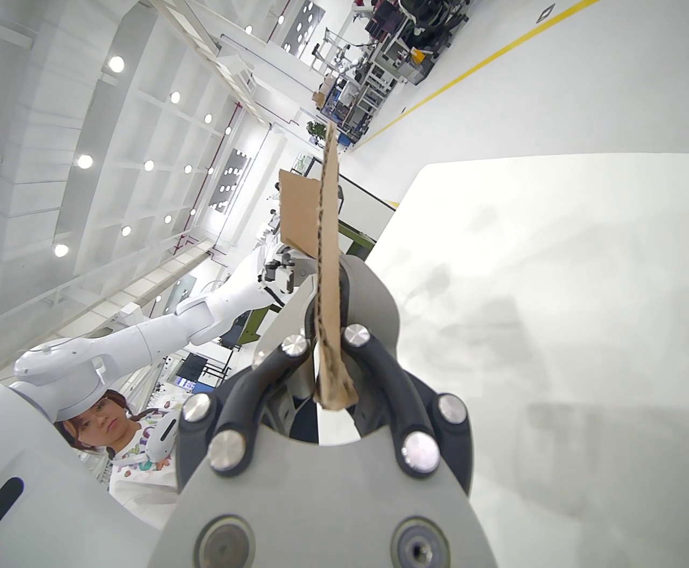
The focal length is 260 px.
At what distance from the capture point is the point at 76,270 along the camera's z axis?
413.2cm

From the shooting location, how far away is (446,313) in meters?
0.343

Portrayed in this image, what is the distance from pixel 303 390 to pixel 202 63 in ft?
21.197

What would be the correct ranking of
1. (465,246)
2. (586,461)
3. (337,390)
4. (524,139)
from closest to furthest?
(337,390)
(586,461)
(465,246)
(524,139)

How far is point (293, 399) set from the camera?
0.084 m

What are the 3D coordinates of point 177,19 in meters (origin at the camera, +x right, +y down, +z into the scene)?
(-2.316, -3.591, 3.355)

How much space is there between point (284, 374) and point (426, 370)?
0.993 feet

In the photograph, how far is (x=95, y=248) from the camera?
4.347m

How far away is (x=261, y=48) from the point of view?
14.591ft

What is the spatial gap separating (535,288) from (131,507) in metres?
1.124

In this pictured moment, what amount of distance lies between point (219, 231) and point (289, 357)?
23.374 ft

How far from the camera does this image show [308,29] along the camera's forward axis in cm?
520.3

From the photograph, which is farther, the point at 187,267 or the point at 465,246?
the point at 187,267

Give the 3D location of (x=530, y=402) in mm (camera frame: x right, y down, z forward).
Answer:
(163, 113, 204)

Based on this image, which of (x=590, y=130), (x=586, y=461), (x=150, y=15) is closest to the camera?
(x=586, y=461)

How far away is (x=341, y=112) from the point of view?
4883 millimetres

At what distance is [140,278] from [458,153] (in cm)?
667.3

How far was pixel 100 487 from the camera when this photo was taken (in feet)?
1.083

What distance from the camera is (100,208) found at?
13.428 ft

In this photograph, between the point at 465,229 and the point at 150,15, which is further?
the point at 150,15

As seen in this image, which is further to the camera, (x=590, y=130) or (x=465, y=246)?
(x=590, y=130)

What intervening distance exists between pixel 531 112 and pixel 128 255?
265.30 inches

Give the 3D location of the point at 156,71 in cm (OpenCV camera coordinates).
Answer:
(-292.4, -317.0, 384.2)
